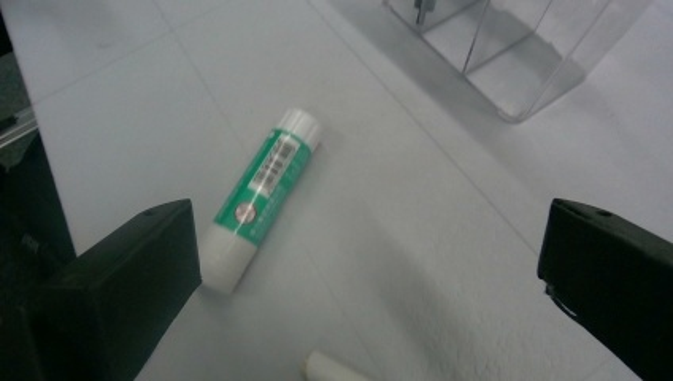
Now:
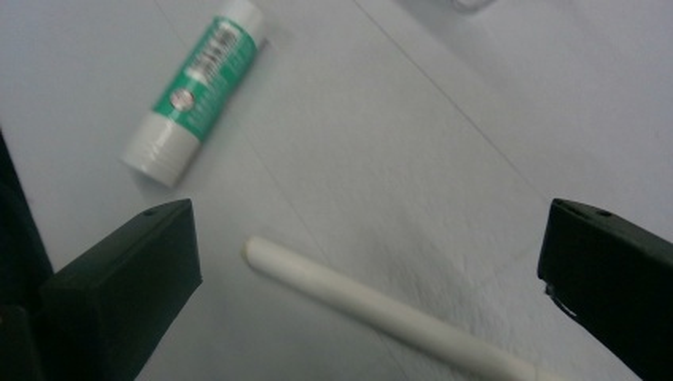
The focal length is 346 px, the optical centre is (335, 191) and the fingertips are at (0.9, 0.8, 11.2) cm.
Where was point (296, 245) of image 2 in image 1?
[351, 359]
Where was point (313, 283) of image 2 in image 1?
out of view
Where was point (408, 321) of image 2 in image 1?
out of view
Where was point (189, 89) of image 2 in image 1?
[252, 203]
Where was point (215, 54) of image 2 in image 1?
[276, 167]
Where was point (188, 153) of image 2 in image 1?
[246, 261]
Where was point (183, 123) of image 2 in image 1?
[245, 235]
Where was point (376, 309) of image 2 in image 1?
out of view
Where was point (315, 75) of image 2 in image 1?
[366, 180]
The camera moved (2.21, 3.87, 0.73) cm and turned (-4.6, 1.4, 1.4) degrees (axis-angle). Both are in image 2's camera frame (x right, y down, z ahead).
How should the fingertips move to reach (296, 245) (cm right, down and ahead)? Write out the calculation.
Match in image 1: (351, 359)
Lens distortion: small
With the camera's turn undone = (351, 359) rotated by (4.6, -1.4, -1.4) degrees = (346, 325)
Disparity in y = 325 - 245 = 80 px
Pixels from centre = 325 - 191 = 134 px
Depth = (focal length * move down - pixels from centre * move ahead) / disparity = (346 * 3.87 - 134 * 0.73) / 80 = (1339.02 - 97.82) / 80 = 1241.2 / 80 = 15.5 cm
Right of the camera = (x - centre x) * depth / focal length = (296 - 335) * 15.5 / 346 = -1.7 cm
Down from the camera = (y - centre y) * depth / focal length = (245 - 191) * 15.5 / 346 = 2.4 cm
From the fingertips = (right, down, depth) - fingertips = (-1.7, 2.4, 15.5) - (0.9, 0.8, 11.2) = (-2.6, 1.6, 4.3) cm
Between the fingers? no
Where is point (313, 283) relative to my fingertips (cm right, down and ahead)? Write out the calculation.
Match in image 1: out of view, so can't triangulate
Depth: about 13.6 cm
Right of the camera = (x - centre x) * depth / focal length = (313 - 335) * 13.6 / 346 = -0.9 cm
Down from the camera = (y - centre y) * depth / focal length = (283 - 191) * 13.6 / 346 = 3.6 cm
From the fingertips = (right, down, depth) - fingertips = (-0.9, 3.6, 13.6) - (0.9, 0.8, 11.2) = (-1.8, 2.8, 2.4) cm
Between the fingers? no
